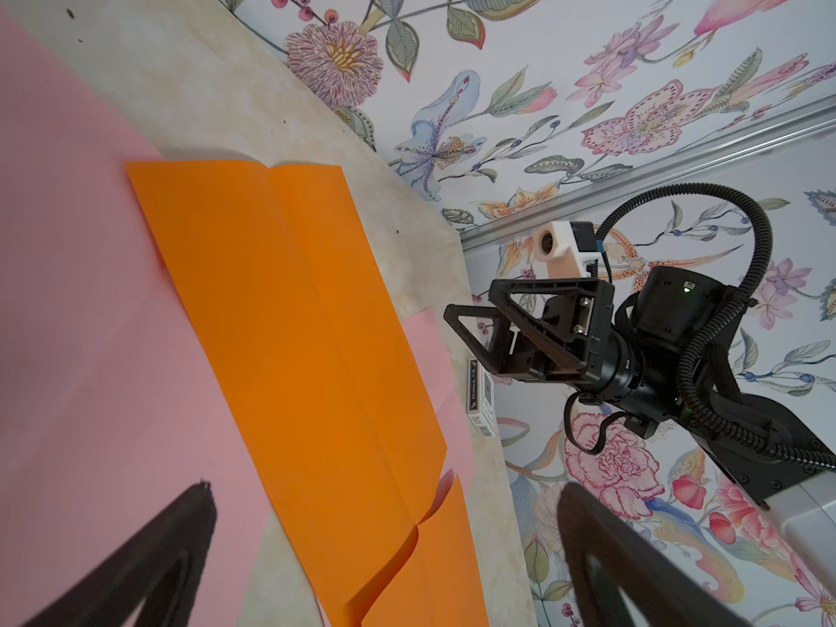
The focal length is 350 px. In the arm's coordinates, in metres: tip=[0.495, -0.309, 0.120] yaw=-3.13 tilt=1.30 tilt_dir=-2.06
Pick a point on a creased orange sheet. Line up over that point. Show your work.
Creased orange sheet: at (348, 477)
Going straight down, the gripper lands at: (167, 513)
Gap right in the picture: about 0.116 m
Gap up in the picture: about 0.024 m
Picture right, in the arm's axes = (cos(yaw), sin(yaw)) = (cos(-3.13), sin(-3.13)) = (-1.000, -0.012)
Picture up, in the arm's axes = (-sin(yaw), cos(yaw)) = (0.012, -1.000)
Move = gap right * picture right + gap up * picture up = 0.116 * (-1.000, -0.012) + 0.024 * (0.012, -1.000) = (-0.116, -0.025) m
New position = tip + move = (0.495, -0.309) + (-0.116, -0.025) = (0.379, -0.334) m
Length of the move = sqrt((-0.116)^2 + (-0.025)^2) = 0.119 m
Lined up to begin with (within 0.02 m)? 0.119 >= 0.02, so no
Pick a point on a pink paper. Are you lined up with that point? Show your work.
Pink paper: at (59, 408)
Going straight down, the gripper lands at: (167, 513)
Gap right in the picture: about -0.047 m
Gap up in the picture: about 0.029 m
Picture right, in the arm's axes = (cos(yaw), sin(yaw)) = (cos(-3.13), sin(-3.13)) = (-1.000, -0.012)
Picture up, in the arm's axes = (-sin(yaw), cos(yaw)) = (0.012, -1.000)
Move = gap right * picture right + gap up * picture up = -0.047 * (-1.000, -0.012) + 0.029 * (0.012, -1.000) = (0.047, -0.028) m
New position = tip + move = (0.495, -0.309) + (0.047, -0.028) = (0.542, -0.337) m
Length of the move = sqrt(0.047^2 + (-0.028)^2) = 0.055 m
Lined up (within 0.02 m)? 0.055 >= 0.02, so no
